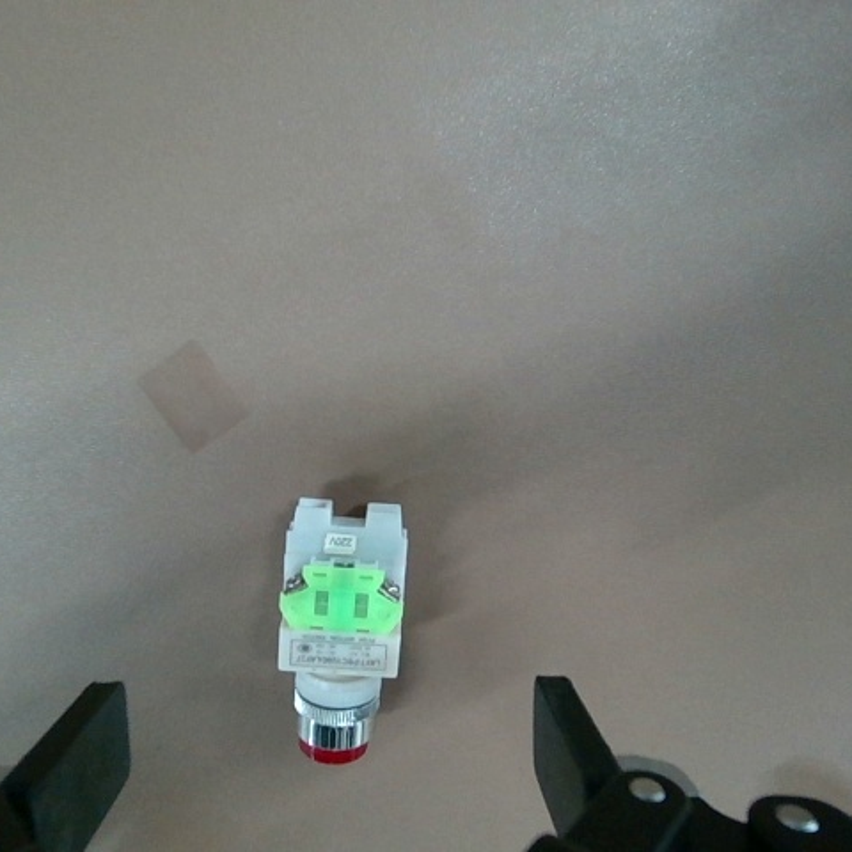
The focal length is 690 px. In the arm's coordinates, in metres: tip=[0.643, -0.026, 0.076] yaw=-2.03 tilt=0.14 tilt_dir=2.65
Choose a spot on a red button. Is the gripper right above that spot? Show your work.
Red button: pixel (339, 622)
Going straight down, the gripper lands at: (343, 620)
Gap right in the image: about -0.001 m
Gap up in the image: about 0.000 m
Image right, in the arm's axes = (cos(yaw), sin(yaw)) = (cos(-2.03), sin(-2.03)) = (-0.443, -0.896)
Image up, in the arm's axes = (-sin(yaw), cos(yaw)) = (0.896, -0.443)
Move = gap right * image right + gap up * image up = -0.001 * (-0.443, -0.896) + 0.000 * (0.896, -0.443) = (0.000, 0.001) m
Goal = tip + move = (0.643, -0.026) + (0.000, 0.001) = (0.643, -0.025) m
Distance to move = sqrt(0.000^2 + 0.001^2) = 0.001 m
Lined up (within 0.02 m)? 0.001 < 0.02, so yes
